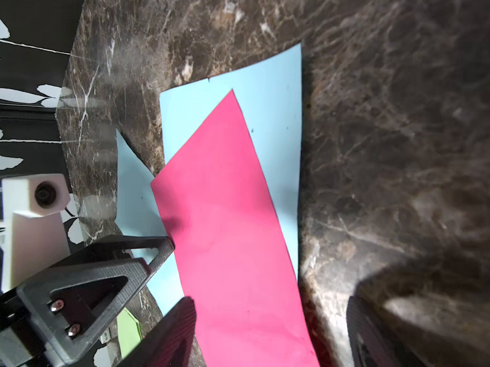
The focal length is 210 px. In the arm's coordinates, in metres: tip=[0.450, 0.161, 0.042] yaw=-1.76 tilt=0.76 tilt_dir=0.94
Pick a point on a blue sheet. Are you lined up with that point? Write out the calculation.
Blue sheet: pixel (264, 84)
Spot straight below the gripper: (300, 279)
Offset right in the image ≈ -0.022 m
Offset up in the image ≈ 0.095 m
Image right, in the arm's axes = (cos(yaw), sin(yaw)) = (cos(-1.76), sin(-1.76)) = (-0.188, -0.982)
Image up, in the arm's axes = (-sin(yaw), cos(yaw)) = (0.982, -0.188)
Move = offset right × image right + offset up × image up = -0.022 × (-0.188, -0.982) + 0.095 × (0.982, -0.188) = (0.097, 0.004) m
New position = tip + move = (0.450, 0.161) + (0.097, 0.004) = (0.547, 0.165) m
Length of the move = √(0.097² + 0.004²) = 0.097 m
Lined up (within 0.02 m)? 0.097 ≥ 0.02, so no
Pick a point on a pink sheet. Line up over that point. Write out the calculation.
Pink sheet: pixel (210, 189)
Spot straight below the gripper: (300, 279)
Offset right in the image ≈ -0.076 m
Offset up in the image ≈ 0.037 m
Image right, in the arm's axes = (cos(yaw), sin(yaw)) = (cos(-1.76), sin(-1.76)) = (-0.188, -0.982)
Image up, in the arm's axes = (-sin(yaw), cos(yaw)) = (0.982, -0.188)
Move = offset right × image right + offset up × image up = -0.076 × (-0.188, -0.982) + 0.037 × (0.982, -0.188) = (0.051, 0.068) m
New position = tip + move = (0.450, 0.161) + (0.051, 0.068) = (0.501, 0.229) m
Length of the move = √(0.051² + 0.068²) = 0.085 m
Already lined up (within 0.02 m)? 0.085 ≥ 0.02, so no
